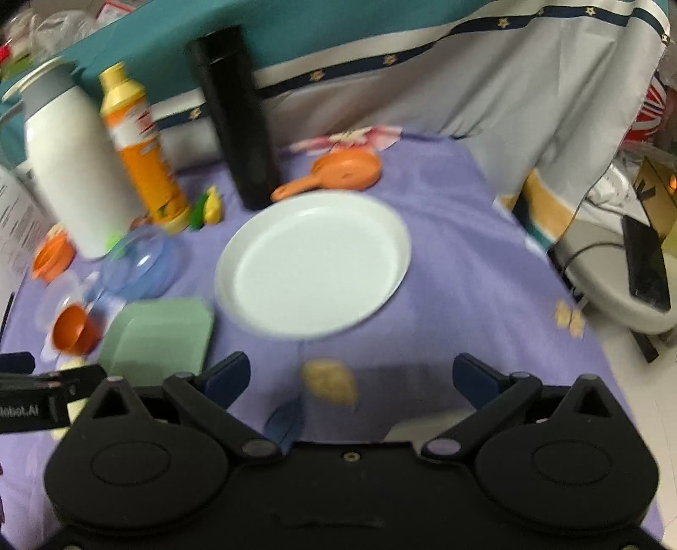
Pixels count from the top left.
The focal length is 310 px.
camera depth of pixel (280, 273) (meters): 0.30
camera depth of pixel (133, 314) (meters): 0.29
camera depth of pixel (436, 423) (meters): 0.19
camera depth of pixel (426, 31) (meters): 0.27
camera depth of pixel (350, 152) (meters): 0.42
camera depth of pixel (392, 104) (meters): 0.40
